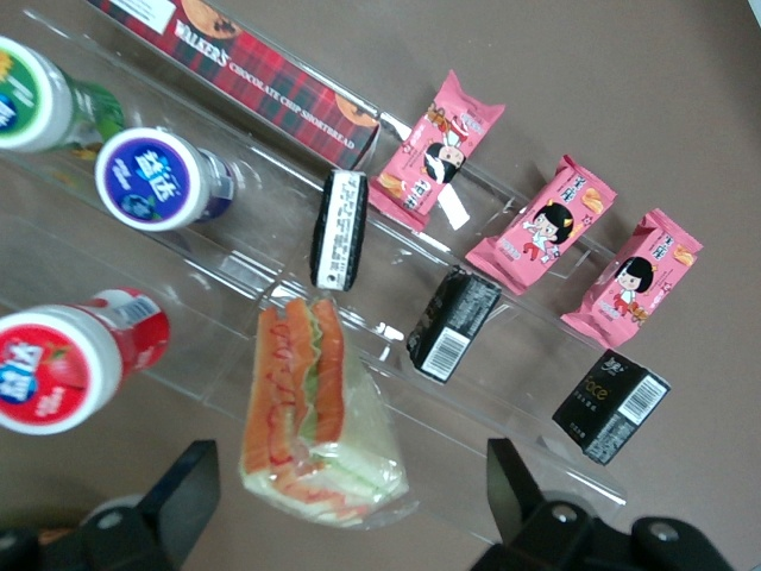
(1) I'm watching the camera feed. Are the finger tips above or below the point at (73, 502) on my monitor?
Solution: above
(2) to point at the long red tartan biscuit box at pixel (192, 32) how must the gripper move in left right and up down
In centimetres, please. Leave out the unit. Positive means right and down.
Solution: -11.3, -19.4
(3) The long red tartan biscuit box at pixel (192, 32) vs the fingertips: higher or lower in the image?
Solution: higher
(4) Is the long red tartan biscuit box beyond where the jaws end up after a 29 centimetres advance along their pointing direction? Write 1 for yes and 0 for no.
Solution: 0
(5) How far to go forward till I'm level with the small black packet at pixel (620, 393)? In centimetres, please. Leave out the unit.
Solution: 15.9
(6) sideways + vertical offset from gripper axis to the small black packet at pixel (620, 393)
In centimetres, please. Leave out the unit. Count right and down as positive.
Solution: 17.2, 4.2
